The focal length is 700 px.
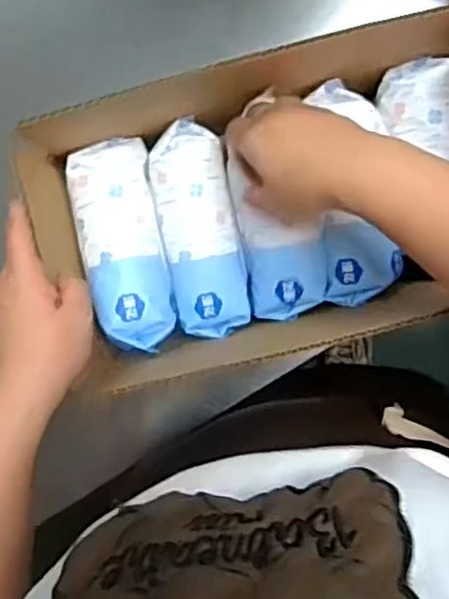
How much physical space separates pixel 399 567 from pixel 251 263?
33.2 centimetres

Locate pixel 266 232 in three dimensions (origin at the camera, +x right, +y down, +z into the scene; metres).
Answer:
(0.033, -0.051, 0.536)

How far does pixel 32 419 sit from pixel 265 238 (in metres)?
0.223

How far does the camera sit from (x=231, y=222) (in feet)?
1.776

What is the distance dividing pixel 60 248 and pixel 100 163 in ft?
0.235

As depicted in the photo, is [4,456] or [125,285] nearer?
[4,456]

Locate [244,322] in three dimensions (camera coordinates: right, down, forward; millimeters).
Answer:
(16, 18, 549)

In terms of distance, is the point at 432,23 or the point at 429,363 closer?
the point at 432,23

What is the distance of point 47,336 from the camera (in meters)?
0.422

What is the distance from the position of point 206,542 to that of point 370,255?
1.010 ft

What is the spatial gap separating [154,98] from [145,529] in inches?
15.56

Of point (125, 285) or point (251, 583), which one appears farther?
point (125, 285)

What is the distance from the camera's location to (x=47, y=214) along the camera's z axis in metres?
0.529

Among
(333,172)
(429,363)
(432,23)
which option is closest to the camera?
(333,172)

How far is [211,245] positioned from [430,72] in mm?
209

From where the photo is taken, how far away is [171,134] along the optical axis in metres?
0.532

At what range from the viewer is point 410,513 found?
262 millimetres

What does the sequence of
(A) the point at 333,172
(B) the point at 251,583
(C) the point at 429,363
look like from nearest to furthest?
(B) the point at 251,583 → (A) the point at 333,172 → (C) the point at 429,363

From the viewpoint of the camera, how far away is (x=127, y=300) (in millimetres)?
517

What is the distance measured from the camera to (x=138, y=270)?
1.735ft

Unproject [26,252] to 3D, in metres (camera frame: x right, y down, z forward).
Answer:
(-0.124, -0.029, 0.439)

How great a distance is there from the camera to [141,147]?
1.789 ft

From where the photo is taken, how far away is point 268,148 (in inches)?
17.04
